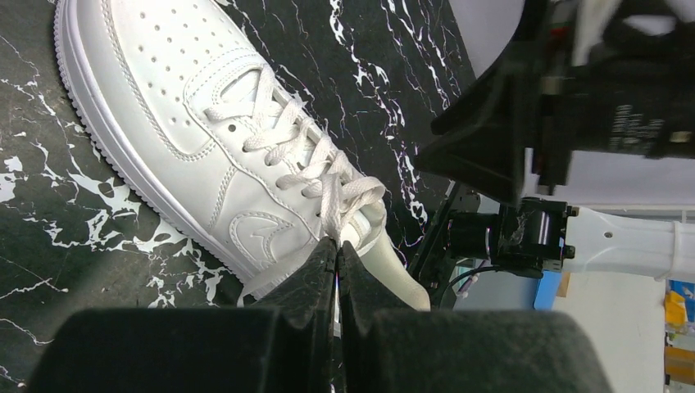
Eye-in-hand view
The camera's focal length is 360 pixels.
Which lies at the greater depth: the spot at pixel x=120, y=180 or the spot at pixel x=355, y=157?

The spot at pixel x=355, y=157

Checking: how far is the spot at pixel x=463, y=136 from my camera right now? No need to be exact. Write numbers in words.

Nine inches

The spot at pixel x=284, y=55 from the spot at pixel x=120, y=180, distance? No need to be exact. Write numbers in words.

Six inches

